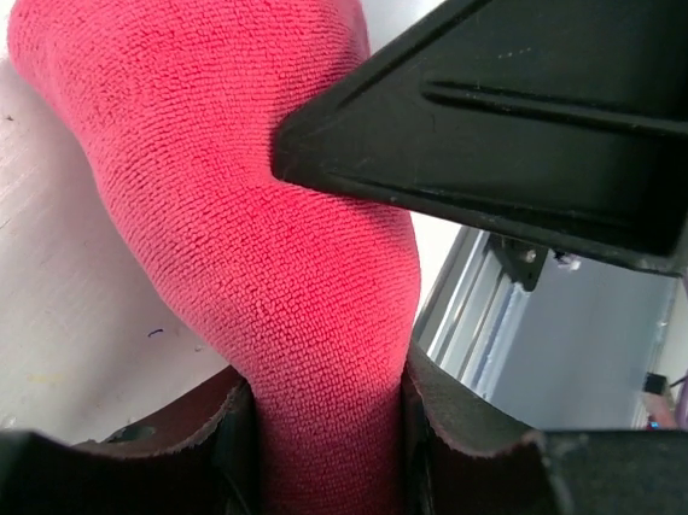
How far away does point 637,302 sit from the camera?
61.2 cm

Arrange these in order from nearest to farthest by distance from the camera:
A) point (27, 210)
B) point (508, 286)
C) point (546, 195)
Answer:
point (546, 195), point (27, 210), point (508, 286)

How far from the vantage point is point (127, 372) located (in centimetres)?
15.8

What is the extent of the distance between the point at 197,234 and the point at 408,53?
5.2 cm

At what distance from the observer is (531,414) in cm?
38.9

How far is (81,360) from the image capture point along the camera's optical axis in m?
0.148

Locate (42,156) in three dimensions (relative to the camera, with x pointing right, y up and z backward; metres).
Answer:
(-0.086, 0.029, -0.136)

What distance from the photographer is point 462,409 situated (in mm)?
82

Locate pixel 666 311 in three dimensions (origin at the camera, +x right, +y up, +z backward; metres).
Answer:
(0.536, -0.090, -0.751)

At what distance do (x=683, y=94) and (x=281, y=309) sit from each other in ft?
0.271

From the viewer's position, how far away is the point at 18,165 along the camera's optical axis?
0.435 ft

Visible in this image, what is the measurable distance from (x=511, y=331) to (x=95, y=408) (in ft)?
0.918

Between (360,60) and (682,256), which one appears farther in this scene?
(360,60)

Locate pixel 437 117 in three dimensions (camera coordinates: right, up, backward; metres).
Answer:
(0.018, 0.027, -0.089)

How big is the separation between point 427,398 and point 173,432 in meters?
0.044

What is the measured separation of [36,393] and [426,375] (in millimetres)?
116

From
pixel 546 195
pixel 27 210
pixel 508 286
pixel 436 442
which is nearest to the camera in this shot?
pixel 436 442

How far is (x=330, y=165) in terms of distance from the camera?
9.6cm

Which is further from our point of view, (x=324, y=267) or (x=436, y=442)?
(x=324, y=267)

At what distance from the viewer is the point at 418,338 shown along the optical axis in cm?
27.9

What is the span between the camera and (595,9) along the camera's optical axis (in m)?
0.078

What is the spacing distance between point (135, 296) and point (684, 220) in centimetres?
15.1

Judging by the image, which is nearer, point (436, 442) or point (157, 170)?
point (436, 442)
